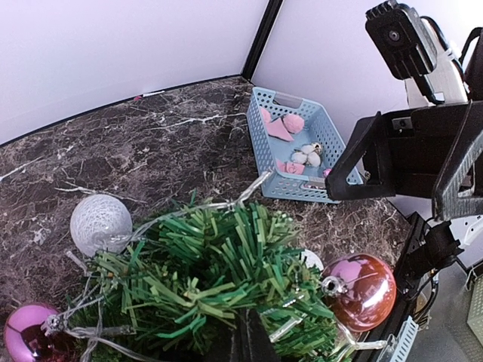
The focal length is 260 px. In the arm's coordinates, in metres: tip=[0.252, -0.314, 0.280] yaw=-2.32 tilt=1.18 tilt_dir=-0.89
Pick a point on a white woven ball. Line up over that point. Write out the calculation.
White woven ball: pixel (101, 218)
Where the gripper would land: (177, 354)
Gap right in the picture: about -0.082 m
Gap up in the picture: about 0.071 m
Picture right, in the arm's axes = (cos(yaw), sin(yaw)) = (cos(-2.32), sin(-2.32)) = (-0.681, -0.732)
Picture up, in the arm's axes = (-sin(yaw), cos(yaw)) = (0.732, -0.681)
Move = gap right * picture right + gap up * picture up = -0.082 * (-0.681, -0.732) + 0.071 * (0.732, -0.681) = (0.108, 0.012) m
Goal = tip + move = (0.252, -0.314) + (0.108, 0.012) = (0.360, -0.302) m
Distance to move = sqrt(0.108^2 + 0.012^2) = 0.109 m
Lined up before moving (within 0.02 m)? 0.109 >= 0.02, so no
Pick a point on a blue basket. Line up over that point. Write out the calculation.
Blue basket: pixel (282, 185)
Where the gripper would land: (177, 354)
Gap right in the picture: about 0.155 m
Gap up in the picture: about 0.287 m
Picture right, in the arm's axes = (cos(yaw), sin(yaw)) = (cos(-2.32), sin(-2.32)) = (-0.681, -0.732)
Picture up, in the arm's axes = (-sin(yaw), cos(yaw)) = (0.732, -0.681)
Move = gap right * picture right + gap up * picture up = 0.155 * (-0.681, -0.732) + 0.287 * (0.732, -0.681) = (0.105, -0.309) m
Goal = tip + move = (0.252, -0.314) + (0.105, -0.309) = (0.357, -0.623) m
Distance to move = sqrt(0.105^2 + (-0.309)^2) = 0.326 m
Lined up before moving (within 0.02 m)? 0.326 >= 0.02, so no
